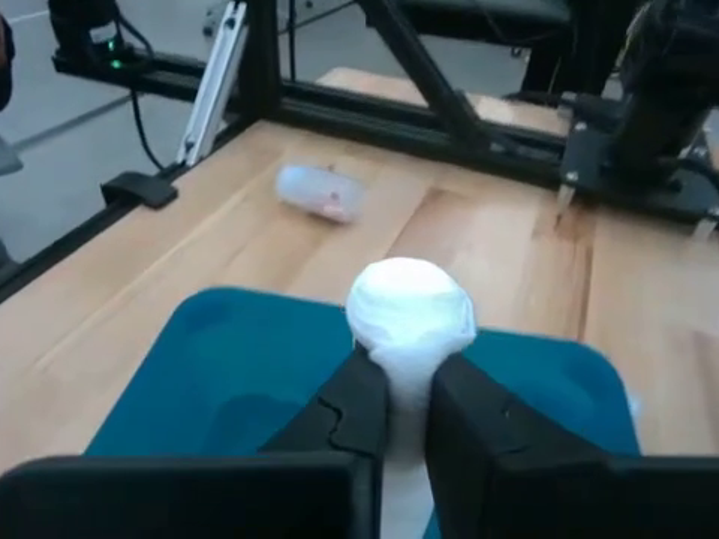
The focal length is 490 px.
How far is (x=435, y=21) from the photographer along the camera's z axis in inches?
28.56

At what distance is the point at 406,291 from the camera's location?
9.8 cm

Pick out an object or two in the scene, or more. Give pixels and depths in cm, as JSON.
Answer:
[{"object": "white roll", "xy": [408, 313], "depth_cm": 9.5}]

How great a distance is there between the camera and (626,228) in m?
0.388

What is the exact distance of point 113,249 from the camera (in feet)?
1.118

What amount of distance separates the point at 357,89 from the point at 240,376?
0.420 metres

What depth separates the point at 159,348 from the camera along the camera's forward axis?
19.5cm

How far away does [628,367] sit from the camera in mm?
281

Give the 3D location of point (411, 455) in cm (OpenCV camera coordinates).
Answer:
(1.0, 3.7, 9.5)

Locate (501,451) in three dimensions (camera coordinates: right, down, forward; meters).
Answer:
(0.018, 0.023, 0.060)

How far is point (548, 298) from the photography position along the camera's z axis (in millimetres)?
322

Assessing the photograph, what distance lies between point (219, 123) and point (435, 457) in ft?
1.394

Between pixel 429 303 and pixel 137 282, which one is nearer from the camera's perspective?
pixel 429 303

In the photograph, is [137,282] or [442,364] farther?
[137,282]

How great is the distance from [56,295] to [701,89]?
0.458 meters

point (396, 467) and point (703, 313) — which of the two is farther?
point (703, 313)

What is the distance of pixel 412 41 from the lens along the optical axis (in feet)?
1.357
